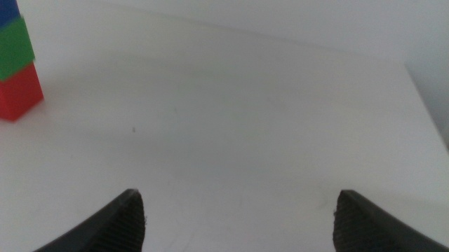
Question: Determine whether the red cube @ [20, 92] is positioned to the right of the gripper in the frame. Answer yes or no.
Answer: No

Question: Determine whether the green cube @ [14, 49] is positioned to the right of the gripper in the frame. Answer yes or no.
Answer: No

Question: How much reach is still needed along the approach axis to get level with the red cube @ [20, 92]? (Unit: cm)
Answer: 23.2 cm

